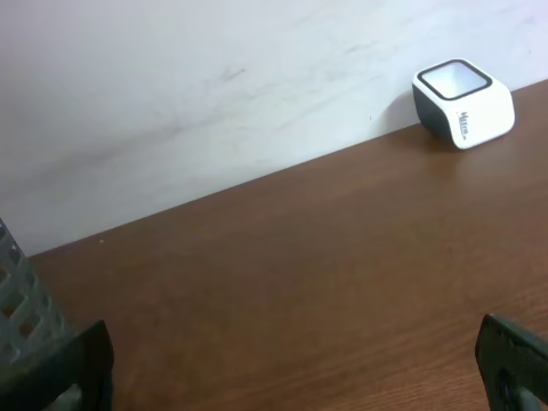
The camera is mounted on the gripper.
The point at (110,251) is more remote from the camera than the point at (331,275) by 23.1 centimeters.
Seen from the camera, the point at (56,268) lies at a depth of 61.8 centimeters.
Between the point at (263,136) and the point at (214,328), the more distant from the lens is the point at (263,136).
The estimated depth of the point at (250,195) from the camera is 59.0 centimeters.
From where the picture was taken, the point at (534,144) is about 43.3 centimeters away.
